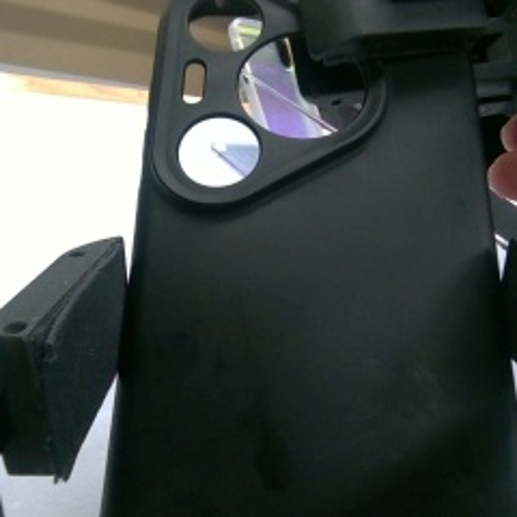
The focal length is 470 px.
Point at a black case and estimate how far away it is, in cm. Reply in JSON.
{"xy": [317, 395], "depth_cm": 8.5}
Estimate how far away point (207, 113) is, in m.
0.10
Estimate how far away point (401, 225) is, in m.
0.09
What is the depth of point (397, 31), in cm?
10.4
